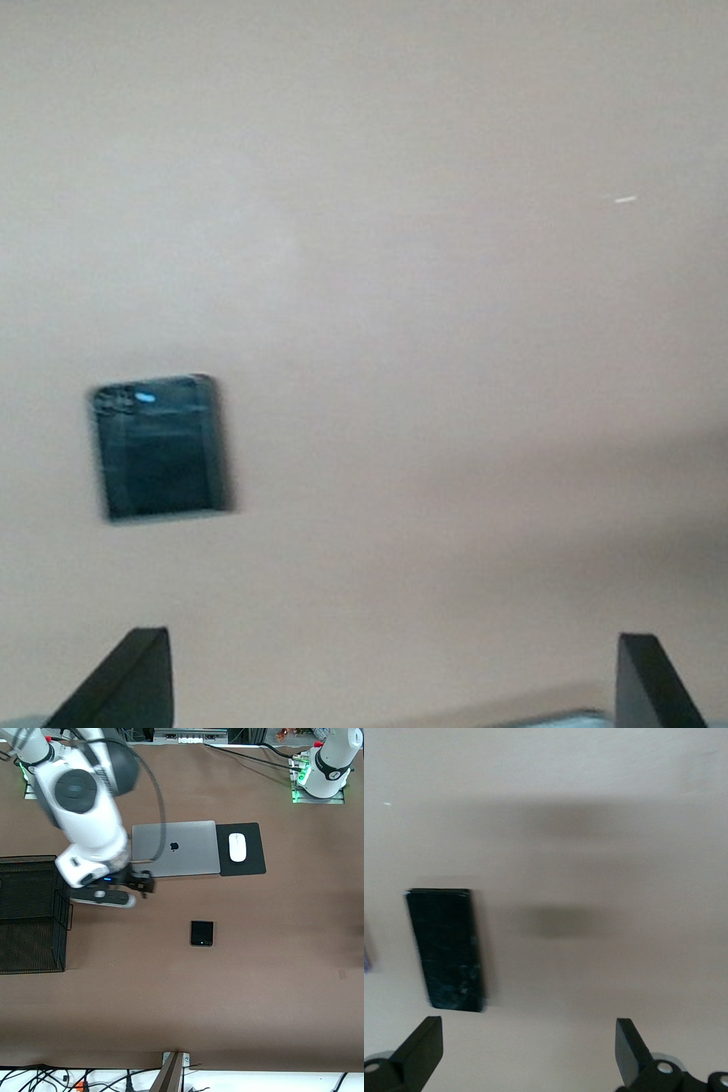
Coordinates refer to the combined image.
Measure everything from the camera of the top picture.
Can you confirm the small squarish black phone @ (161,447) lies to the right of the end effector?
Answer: Nope
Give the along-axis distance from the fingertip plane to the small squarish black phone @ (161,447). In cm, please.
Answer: 29.0 centimetres
